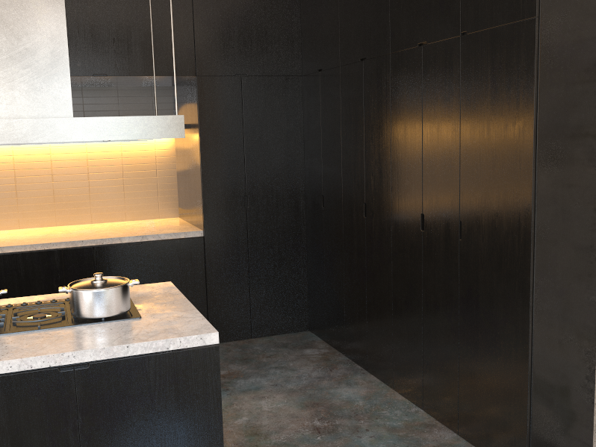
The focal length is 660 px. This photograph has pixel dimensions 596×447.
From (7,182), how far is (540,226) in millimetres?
4475

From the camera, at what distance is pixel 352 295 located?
4.89 meters

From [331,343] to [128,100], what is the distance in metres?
2.82

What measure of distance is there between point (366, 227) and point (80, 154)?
9.19ft

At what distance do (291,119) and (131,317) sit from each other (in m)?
3.05

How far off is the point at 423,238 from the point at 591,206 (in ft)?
3.29

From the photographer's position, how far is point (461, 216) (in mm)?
3543

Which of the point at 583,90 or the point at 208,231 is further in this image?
the point at 208,231

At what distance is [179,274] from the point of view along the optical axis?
17.3ft

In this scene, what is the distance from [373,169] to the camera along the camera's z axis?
4.44 metres

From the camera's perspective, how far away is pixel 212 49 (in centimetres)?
517

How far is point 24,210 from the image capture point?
5.74 m

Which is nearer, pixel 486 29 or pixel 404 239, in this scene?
pixel 486 29

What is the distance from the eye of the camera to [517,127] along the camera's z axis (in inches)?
122

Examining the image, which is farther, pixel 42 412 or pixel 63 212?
pixel 63 212

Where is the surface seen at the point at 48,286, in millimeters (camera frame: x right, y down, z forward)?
(-1873, 477, 4923)

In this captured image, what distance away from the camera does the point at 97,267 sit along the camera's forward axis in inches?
198

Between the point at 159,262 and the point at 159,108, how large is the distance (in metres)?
1.62

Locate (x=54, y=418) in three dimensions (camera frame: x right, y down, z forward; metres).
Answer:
(-0.88, 0.71, 2.37)

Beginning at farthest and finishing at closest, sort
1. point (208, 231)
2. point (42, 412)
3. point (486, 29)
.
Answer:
point (208, 231), point (486, 29), point (42, 412)

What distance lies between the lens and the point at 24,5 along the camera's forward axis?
2437mm

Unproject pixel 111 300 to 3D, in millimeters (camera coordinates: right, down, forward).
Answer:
(-776, 321, 2735)

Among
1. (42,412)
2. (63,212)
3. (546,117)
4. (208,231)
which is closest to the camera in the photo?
(42,412)
